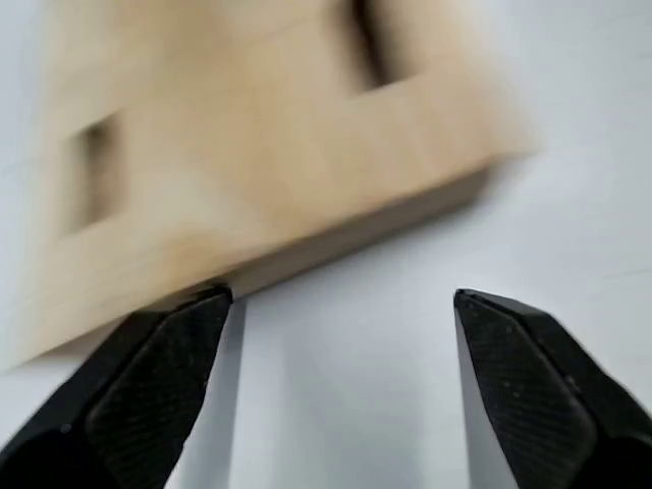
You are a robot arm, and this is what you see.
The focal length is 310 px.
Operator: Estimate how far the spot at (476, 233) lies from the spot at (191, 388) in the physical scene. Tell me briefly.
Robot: Somewhere around 9.7 cm.
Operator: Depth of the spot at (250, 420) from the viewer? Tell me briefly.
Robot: About 10.2 cm from the camera.
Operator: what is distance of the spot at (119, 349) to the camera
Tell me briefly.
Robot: Close to 6.0 cm.
